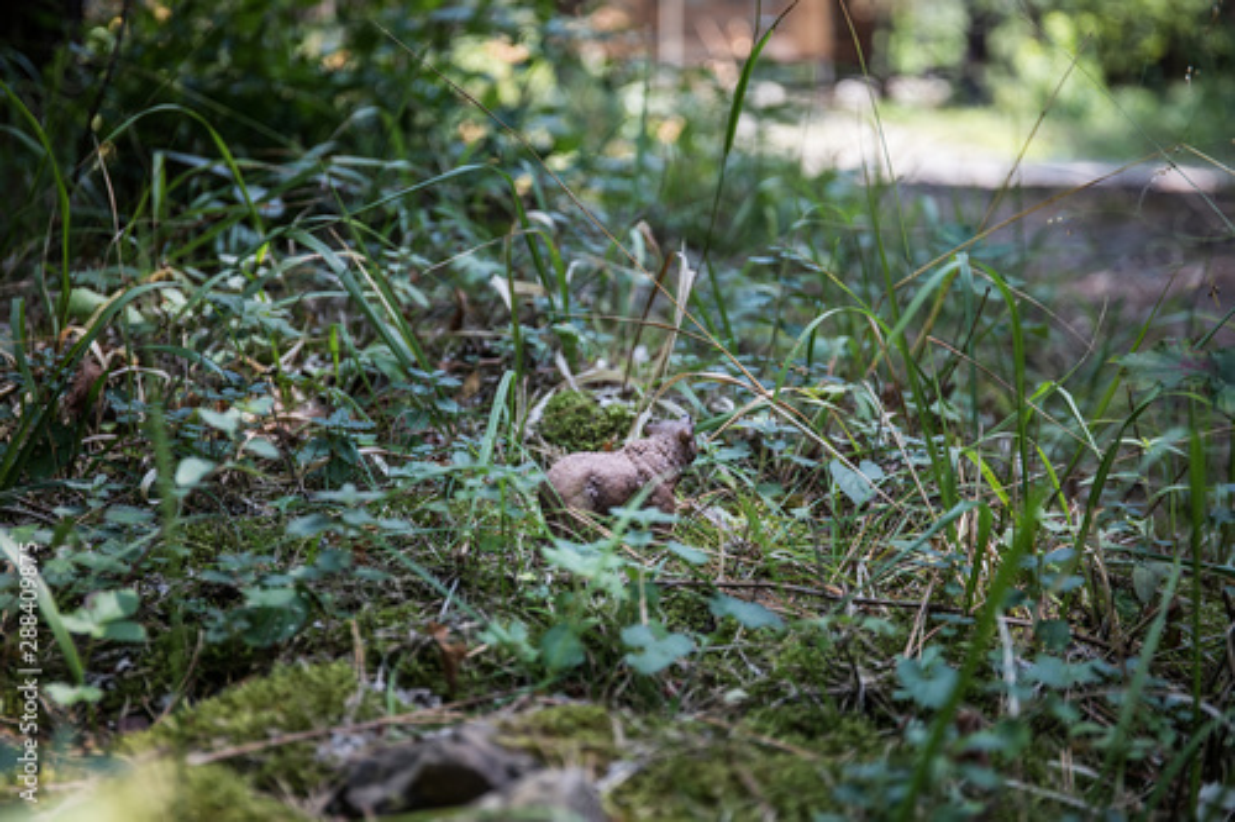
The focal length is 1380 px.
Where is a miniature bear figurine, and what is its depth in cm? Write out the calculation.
Position in the image: (626, 470)
Endpoints: (542, 497), (695, 448)
Apparent size = √((695 − 542)² + (497 − 448)²) = 161 px
True size ≈ 9.5 cm
Distance from the camera = focal length × true size ÷ apparent size = 1380 × 9.5 ÷ 161 = 81.4 cm
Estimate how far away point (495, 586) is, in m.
0.75
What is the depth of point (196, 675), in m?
0.69
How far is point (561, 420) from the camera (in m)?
0.94
